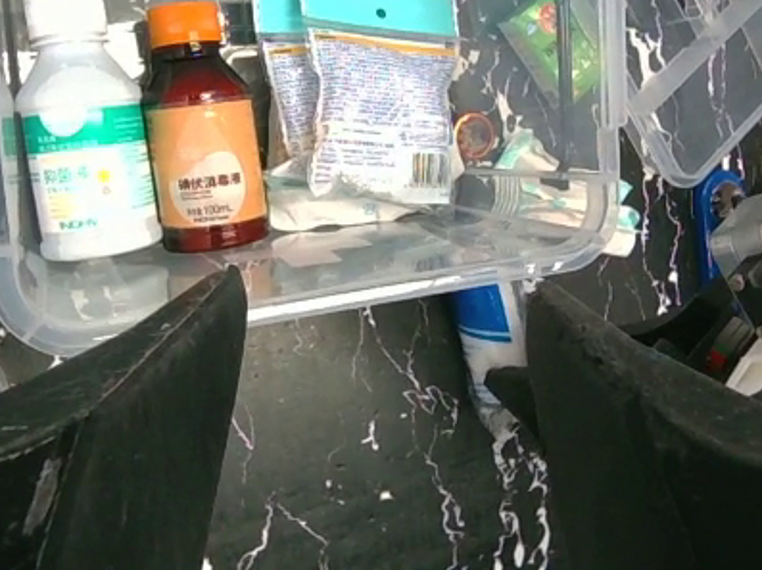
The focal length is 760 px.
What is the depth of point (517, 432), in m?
0.424
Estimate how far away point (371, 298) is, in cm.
24.5
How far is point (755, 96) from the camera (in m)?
0.460
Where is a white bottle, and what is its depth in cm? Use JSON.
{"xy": [79, 102], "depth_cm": 27.3}
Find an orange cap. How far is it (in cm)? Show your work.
Pixel: (181, 22)
Endpoints: (149, 27), (217, 19)
Span in pixels = √((217 − 149)² + (27 − 19)²) = 68 px
Real span ≈ 2.7 cm
Distance from the camera = focal length × real span ÷ span in pixels = 760 × 2.7 ÷ 68 = 30.2 cm
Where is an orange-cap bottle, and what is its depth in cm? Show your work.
Pixel: (198, 102)
Endpoints: (183, 3), (218, 248)
Span in pixels = √((218 − 183)² + (248 − 3)²) = 247 px
Real span ≈ 9.7 cm
Distance from the camera = focal length × real span ÷ span in pixels = 760 × 9.7 ÷ 247 = 29.8 cm
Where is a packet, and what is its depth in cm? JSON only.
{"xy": [381, 41], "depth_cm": 32.8}
